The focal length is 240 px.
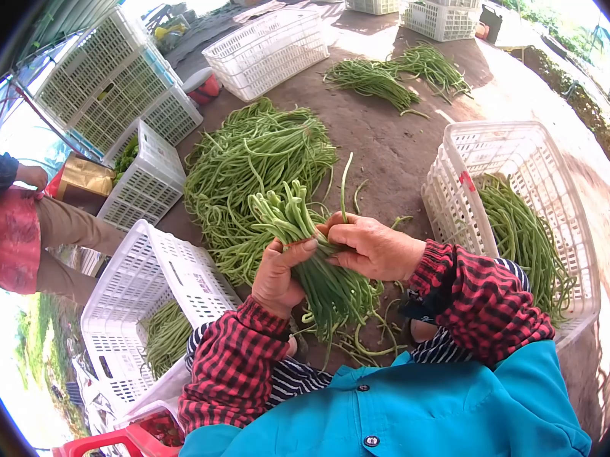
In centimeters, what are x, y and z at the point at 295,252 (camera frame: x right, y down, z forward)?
(-1.2, 2.8, 27.0)

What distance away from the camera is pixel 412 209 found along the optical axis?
726 millimetres

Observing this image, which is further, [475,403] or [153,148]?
[153,148]

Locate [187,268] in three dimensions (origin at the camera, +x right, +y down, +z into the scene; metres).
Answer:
(-0.352, 0.117, 0.632)

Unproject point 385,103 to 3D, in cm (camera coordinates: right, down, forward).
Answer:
(35.0, -55.9, 88.9)

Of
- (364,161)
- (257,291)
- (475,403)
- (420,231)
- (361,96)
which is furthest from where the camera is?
(361,96)

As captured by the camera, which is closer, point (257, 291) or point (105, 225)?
point (257, 291)

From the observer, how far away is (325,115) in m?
0.930

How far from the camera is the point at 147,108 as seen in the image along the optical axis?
2.988 feet

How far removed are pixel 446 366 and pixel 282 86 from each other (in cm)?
135.8

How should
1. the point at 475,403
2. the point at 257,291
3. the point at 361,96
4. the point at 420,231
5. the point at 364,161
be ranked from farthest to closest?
1. the point at 361,96
2. the point at 364,161
3. the point at 420,231
4. the point at 257,291
5. the point at 475,403

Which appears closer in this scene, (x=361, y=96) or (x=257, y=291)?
(x=257, y=291)

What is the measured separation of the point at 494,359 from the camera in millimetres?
177

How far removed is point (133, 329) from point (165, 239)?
2.042 feet

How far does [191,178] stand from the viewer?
0.812 metres

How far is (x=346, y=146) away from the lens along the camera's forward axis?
2.888 ft

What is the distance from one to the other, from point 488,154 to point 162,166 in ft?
4.032

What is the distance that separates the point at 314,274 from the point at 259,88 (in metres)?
1.129

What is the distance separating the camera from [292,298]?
0.289 m

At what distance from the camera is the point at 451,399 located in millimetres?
162

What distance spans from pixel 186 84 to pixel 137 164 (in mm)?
827

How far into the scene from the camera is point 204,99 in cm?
126.0

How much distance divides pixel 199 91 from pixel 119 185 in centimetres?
75.0
